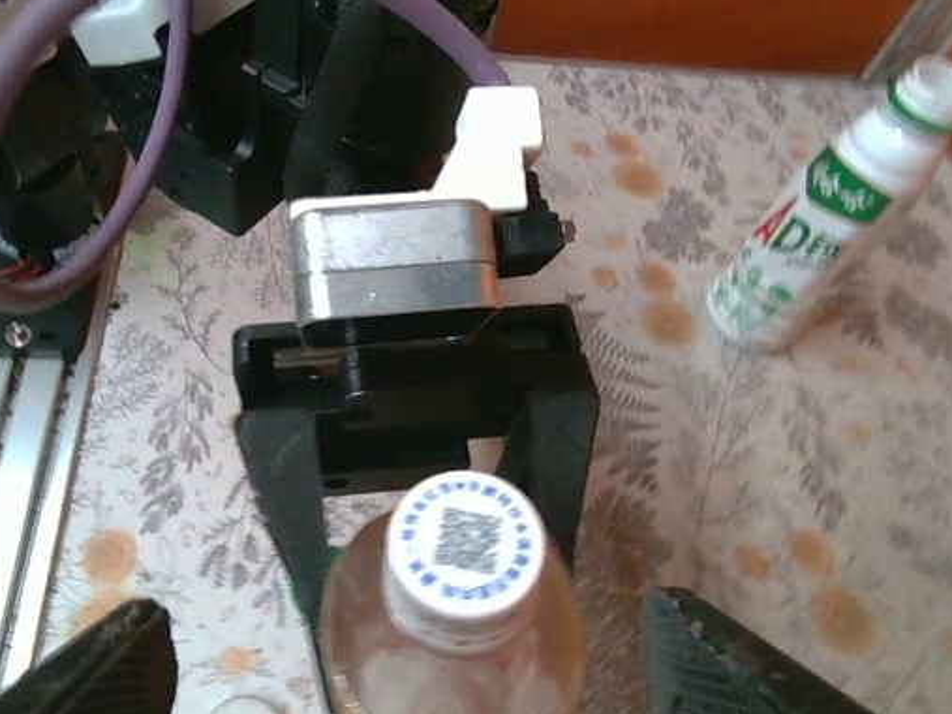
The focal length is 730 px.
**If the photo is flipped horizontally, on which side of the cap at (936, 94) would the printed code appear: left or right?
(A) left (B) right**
(B)

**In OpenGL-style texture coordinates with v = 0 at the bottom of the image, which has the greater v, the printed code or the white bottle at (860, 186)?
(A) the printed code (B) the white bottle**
(B)

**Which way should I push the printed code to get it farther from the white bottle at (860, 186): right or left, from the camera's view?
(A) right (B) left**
(B)

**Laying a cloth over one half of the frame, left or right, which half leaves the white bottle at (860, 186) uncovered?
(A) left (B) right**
(A)

